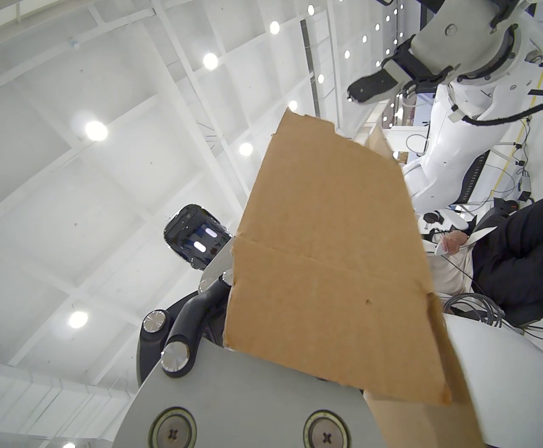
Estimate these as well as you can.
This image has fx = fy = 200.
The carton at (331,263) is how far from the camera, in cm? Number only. 7
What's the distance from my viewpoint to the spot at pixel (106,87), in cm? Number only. 278
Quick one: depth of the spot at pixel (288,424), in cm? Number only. 5
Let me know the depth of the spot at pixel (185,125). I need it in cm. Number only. 338
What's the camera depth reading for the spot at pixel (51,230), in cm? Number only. 282
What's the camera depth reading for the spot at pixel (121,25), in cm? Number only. 263
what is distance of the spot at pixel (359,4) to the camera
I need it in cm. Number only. 466
